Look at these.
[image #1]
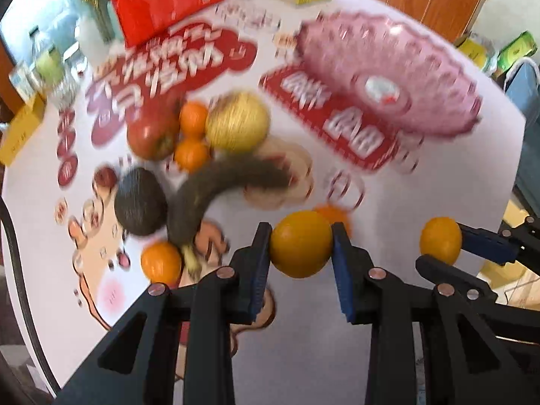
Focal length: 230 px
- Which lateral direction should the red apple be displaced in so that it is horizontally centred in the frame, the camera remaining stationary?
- Right.
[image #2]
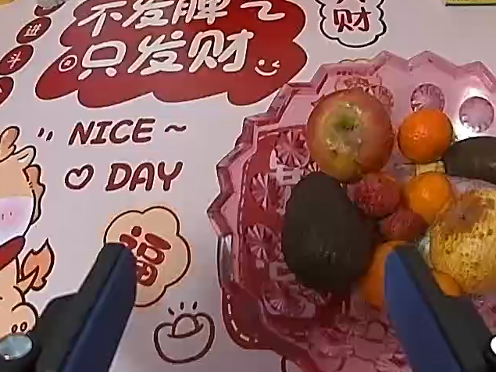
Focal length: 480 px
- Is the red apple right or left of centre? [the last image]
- Right.
